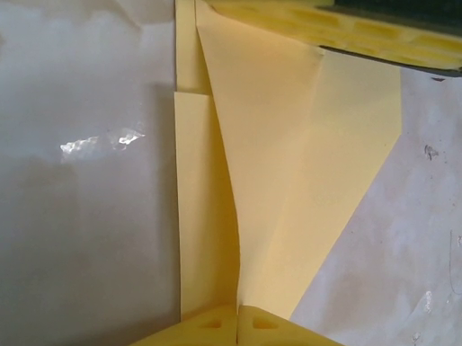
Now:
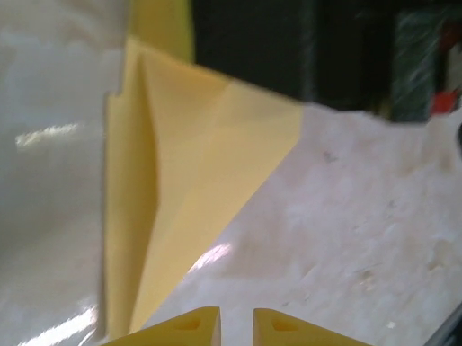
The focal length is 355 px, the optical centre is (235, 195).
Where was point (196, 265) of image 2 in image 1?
hidden
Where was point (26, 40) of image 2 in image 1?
[22, 17]
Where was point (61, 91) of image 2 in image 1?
[86, 95]
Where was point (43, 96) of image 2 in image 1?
[59, 107]
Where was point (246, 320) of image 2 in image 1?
out of view
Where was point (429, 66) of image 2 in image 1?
moved
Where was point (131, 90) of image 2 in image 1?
[189, 84]
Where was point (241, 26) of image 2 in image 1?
out of view
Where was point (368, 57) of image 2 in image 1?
out of view
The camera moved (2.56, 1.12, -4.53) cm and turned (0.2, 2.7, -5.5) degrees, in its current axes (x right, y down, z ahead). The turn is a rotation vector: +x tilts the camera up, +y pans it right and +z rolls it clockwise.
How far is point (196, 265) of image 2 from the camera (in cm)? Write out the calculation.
Same point in image 1: hidden, so can't triangulate
Estimated depth: about 15.6 cm
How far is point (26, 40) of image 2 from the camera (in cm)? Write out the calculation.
Same point in image 1: (22, 17)
Lens distortion: small
Corrected for the turn = (22, 17) rotated by (-0.2, -2.7, 5.5) degrees = (18, -8)
Disparity in y = -8 - 40 = -48 px
Pixels from centre = -8 - 195 = -203 px
Depth = (focal length * move down - pixels from centre * move ahead) / disparity = (355 * 1.12 - (-203) * (-4.53)) / (-48) = (397.6 - 919.59) / (-48) = -521.99 / (-48) = 10.9 cm
